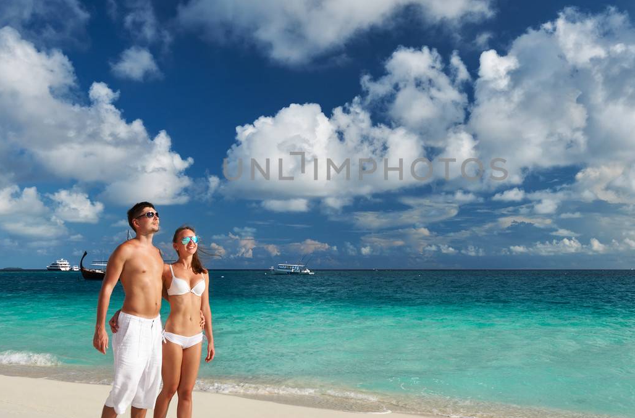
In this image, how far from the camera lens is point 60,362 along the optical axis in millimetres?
13997

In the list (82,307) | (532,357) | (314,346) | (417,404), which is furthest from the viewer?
(82,307)

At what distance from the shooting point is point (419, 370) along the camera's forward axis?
12.5 m

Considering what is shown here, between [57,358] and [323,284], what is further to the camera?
[323,284]

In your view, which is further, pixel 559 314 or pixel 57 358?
pixel 559 314

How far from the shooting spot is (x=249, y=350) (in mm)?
15722

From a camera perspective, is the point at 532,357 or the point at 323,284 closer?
the point at 532,357

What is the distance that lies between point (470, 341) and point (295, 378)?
7790 millimetres

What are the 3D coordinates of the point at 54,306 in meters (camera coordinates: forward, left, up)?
(34.05, 16.50, -6.10)

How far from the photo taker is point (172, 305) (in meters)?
4.92

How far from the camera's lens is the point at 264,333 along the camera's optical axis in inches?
779

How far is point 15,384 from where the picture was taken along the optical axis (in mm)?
9794

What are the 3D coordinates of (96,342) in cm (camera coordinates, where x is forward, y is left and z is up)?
(452, 184, -111)

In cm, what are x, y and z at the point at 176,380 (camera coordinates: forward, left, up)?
(504, 131, -162)

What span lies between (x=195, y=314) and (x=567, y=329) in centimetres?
1916

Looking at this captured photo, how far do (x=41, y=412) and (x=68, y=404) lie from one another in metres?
0.68

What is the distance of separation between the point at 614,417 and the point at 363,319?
55.7 feet

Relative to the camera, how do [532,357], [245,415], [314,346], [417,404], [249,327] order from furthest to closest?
[249,327]
[314,346]
[532,357]
[417,404]
[245,415]

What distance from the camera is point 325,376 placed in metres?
11.9

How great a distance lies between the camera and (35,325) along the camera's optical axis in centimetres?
2277

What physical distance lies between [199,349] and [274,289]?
59558 mm

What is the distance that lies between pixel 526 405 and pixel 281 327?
13561 mm

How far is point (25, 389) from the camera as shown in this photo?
9.29m
